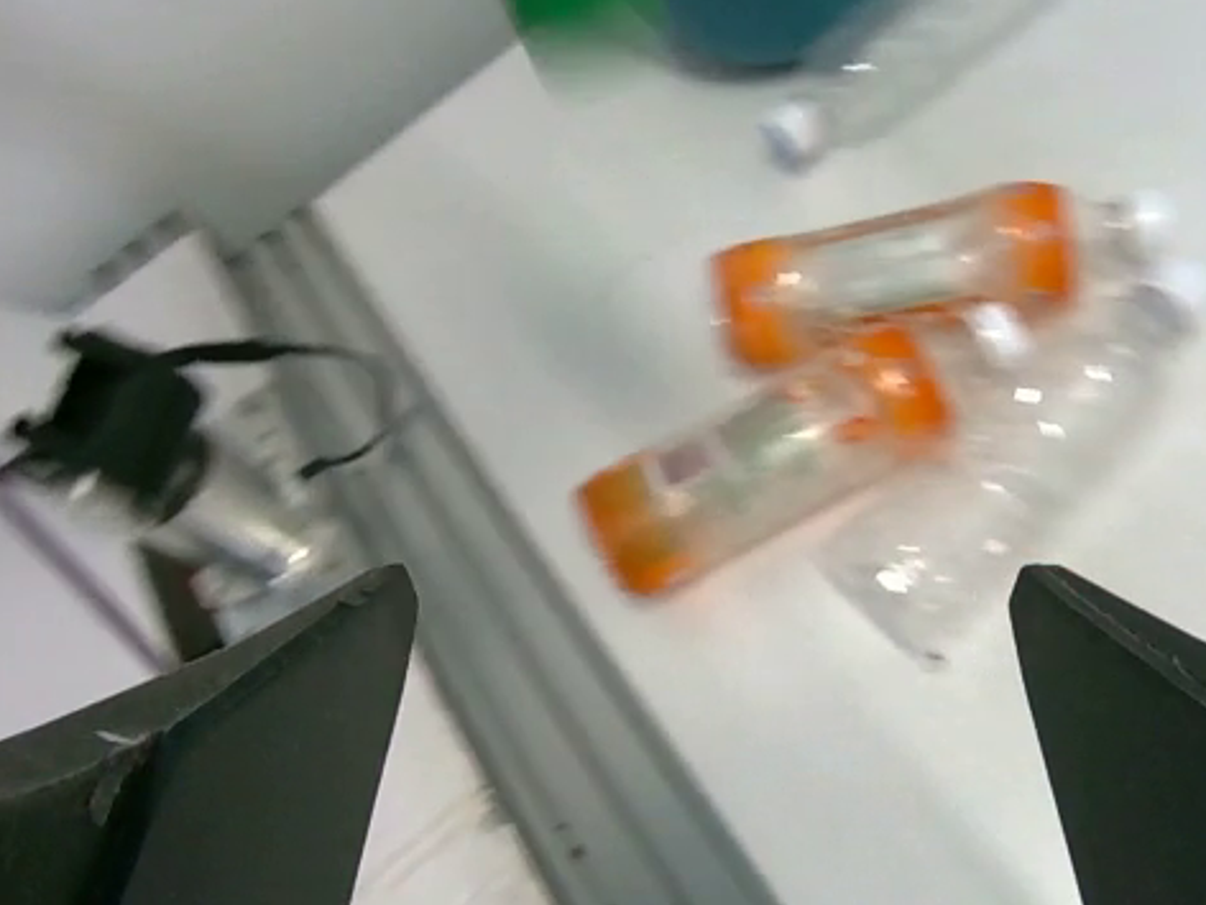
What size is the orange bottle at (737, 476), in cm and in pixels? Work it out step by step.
Real span ≈ 17.0 cm
Endpoints: (602, 550), (936, 368)
Span in pixels = √((936 − 602)² + (550 − 368)²) = 380 px
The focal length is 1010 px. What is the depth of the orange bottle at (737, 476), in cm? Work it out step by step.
Distance from the camera = focal length × real span / span in pixels = 1010 × 17.0 / 380 = 45.2 cm
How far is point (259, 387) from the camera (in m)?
0.652
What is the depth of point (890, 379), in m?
0.446
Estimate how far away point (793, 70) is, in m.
0.643
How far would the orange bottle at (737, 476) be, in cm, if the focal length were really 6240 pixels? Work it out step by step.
Distance from the camera = focal length × real span / span in pixels = 6240 × 17.0 / 380 = 279.2 cm
